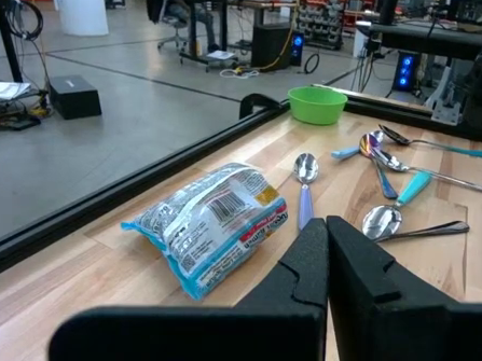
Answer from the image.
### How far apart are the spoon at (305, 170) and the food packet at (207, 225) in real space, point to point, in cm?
Just about 21.7 centimetres.

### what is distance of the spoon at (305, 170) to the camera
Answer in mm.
Estimated at 486 millimetres.

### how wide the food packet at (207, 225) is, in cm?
It's about 11.3 centimetres across.

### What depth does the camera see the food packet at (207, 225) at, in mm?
Roughly 294 millimetres.

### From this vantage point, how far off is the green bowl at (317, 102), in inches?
About 26.9 inches from the camera.

